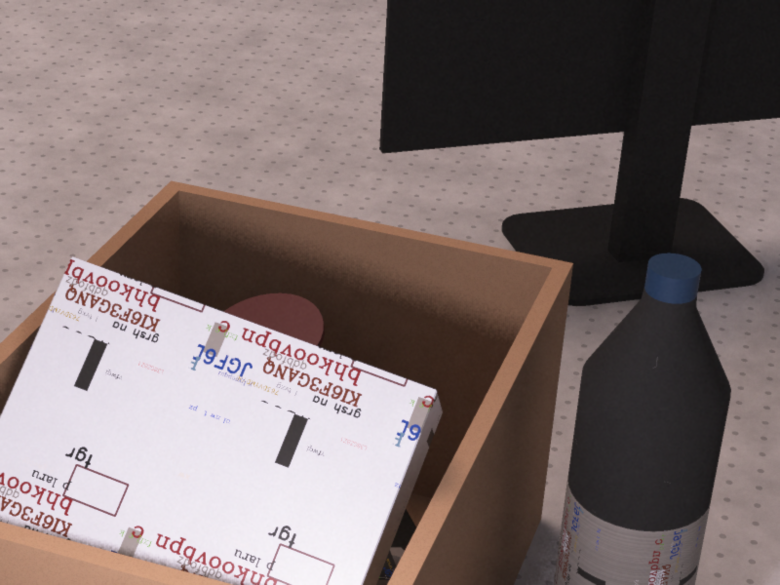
From the camera, how far is the bottle near (645, 442), in cm? Round it.
93

From the camera, how far is the monitor near (588, 90), in cm? Round it.
146

From the camera, how far is the point at (173, 251), in cm? Round it.
118

From the camera, how far is the point at (27, 313), in cm? Round it.
142

